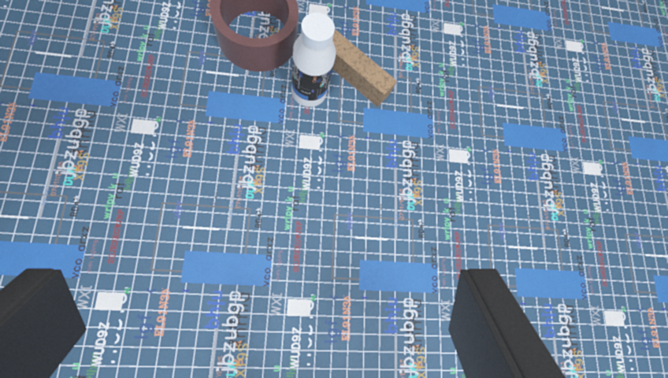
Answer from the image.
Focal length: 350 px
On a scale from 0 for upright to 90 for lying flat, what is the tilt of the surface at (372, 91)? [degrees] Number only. 0
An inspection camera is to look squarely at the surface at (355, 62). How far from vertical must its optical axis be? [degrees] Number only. 1
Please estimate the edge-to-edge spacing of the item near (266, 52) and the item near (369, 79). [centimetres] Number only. 2.1
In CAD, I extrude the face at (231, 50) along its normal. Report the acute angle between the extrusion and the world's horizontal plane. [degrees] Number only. 0
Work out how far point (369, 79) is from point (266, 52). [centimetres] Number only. 12.0
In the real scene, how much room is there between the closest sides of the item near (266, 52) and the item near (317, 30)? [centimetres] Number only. 2.5
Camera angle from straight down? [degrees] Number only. 16
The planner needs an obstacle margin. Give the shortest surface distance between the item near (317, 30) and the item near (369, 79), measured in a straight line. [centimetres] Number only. 2.2
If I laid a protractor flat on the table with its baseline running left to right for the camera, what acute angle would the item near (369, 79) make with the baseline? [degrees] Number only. 41
